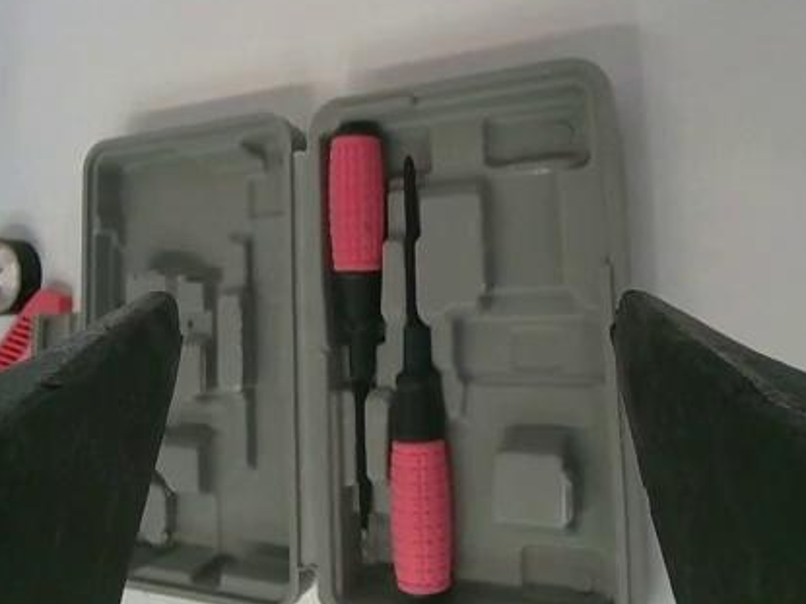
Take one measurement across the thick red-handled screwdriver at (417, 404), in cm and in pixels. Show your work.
Actual size ≈ 15.9 cm
Endpoints: (410, 158), (424, 594)
Apparent size = √((424 - 410)² + (594 - 158)²) = 436 px
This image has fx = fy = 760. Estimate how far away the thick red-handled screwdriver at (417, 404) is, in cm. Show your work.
Depth = focal length · actual size / apparent size = 760 · 15.9 / 436 = 27.7 cm
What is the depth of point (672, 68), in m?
0.268
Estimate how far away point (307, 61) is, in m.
0.340
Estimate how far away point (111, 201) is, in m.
0.376
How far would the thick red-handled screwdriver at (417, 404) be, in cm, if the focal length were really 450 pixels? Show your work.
Depth = focal length · actual size / apparent size = 450 · 15.9 / 436 = 16.4 cm
